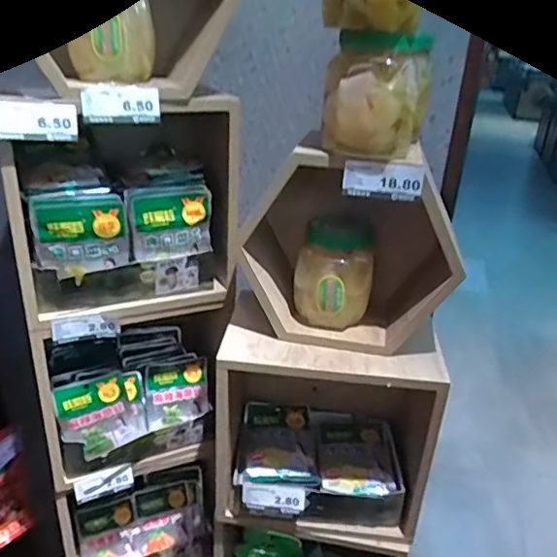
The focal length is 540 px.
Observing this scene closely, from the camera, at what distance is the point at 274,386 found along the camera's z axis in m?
0.941

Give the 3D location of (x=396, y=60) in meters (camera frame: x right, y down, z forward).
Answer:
(0.124, -0.230, 0.571)

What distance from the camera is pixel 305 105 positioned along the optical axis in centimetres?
80.7

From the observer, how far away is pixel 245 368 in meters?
0.696

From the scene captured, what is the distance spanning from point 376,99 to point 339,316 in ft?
0.923

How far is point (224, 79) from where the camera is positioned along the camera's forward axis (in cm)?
86.3

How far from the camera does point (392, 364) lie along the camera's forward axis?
69.3cm

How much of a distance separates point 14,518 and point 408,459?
2.447 ft

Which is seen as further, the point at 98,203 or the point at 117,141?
the point at 117,141

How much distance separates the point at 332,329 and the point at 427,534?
1372 millimetres

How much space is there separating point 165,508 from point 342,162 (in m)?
0.782

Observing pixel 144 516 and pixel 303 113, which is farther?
pixel 144 516

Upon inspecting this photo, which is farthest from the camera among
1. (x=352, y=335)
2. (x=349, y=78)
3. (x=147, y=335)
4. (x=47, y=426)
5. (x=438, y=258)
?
(x=147, y=335)

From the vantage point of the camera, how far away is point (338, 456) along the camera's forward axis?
0.845 metres

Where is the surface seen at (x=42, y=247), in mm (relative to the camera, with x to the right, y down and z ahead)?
(-301, -39, 689)

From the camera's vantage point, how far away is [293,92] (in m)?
0.812

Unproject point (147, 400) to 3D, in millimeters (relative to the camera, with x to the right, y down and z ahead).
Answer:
(-216, 202, 896)

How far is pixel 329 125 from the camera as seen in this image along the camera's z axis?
1.987 ft

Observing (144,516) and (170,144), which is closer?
(170,144)

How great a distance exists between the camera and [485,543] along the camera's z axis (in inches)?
71.62

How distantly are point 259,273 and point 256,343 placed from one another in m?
0.095

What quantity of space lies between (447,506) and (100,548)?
1268 millimetres

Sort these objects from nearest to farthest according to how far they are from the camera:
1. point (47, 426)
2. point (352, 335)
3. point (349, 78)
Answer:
1. point (349, 78)
2. point (352, 335)
3. point (47, 426)
